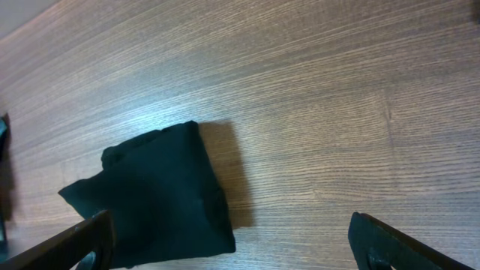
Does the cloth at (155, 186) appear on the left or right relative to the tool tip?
left
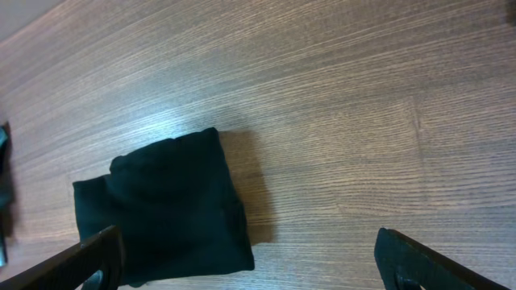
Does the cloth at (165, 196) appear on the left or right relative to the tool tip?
left
